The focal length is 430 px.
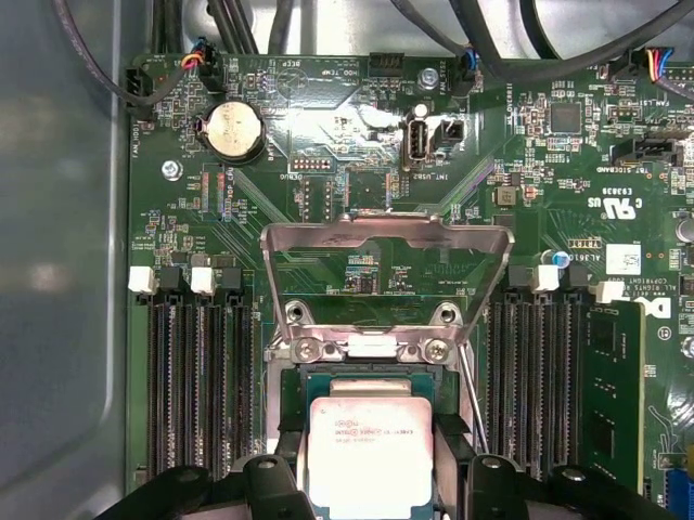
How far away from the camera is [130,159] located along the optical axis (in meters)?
0.160

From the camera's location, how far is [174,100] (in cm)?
16.1

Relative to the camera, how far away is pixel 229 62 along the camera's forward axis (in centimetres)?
16.1

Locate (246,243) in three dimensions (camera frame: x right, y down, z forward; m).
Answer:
(-0.038, -0.008, 0.161)

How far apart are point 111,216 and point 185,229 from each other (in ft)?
0.085

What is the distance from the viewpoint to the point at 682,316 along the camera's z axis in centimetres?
16.2

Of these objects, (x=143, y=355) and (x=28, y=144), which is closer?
(x=28, y=144)

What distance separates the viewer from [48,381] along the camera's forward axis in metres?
0.122

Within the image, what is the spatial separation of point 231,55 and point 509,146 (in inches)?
4.36

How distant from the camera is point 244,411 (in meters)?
0.159

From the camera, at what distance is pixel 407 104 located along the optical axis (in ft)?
0.530

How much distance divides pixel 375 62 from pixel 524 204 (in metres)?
0.077

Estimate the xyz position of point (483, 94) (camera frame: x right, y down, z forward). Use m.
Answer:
(0.052, -0.065, 0.162)

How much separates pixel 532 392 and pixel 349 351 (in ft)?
0.230

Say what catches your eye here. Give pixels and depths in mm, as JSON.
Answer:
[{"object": "cpu", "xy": [371, 444], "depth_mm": 148}, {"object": "green motherboard", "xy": [326, 142], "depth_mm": 161}]

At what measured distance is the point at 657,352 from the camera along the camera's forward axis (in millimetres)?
162

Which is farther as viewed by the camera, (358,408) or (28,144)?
(358,408)

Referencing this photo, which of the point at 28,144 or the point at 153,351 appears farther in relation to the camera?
the point at 153,351
